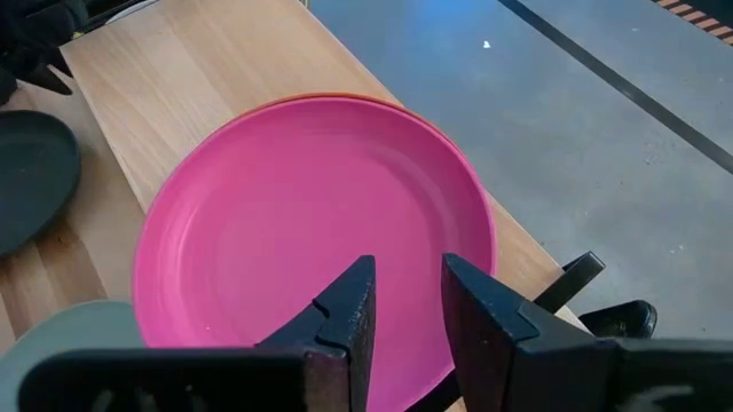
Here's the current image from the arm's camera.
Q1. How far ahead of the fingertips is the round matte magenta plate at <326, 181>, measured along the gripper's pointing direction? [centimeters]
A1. approximately 13.6 cm

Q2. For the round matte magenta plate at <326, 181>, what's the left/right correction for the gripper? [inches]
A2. left: 1.6 in

